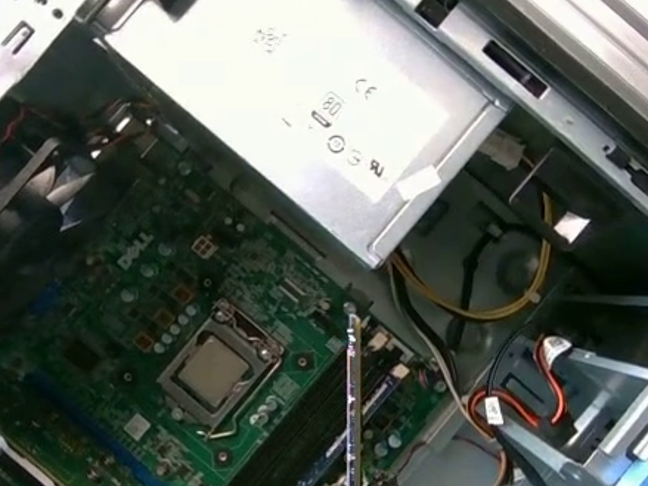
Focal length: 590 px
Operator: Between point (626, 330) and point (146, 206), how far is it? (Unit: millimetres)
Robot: 271
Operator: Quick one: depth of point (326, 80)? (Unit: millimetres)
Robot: 220
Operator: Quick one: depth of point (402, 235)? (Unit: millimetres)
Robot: 217
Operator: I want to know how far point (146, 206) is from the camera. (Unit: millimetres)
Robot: 357
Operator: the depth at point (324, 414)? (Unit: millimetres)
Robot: 344
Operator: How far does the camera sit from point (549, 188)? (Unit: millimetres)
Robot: 222
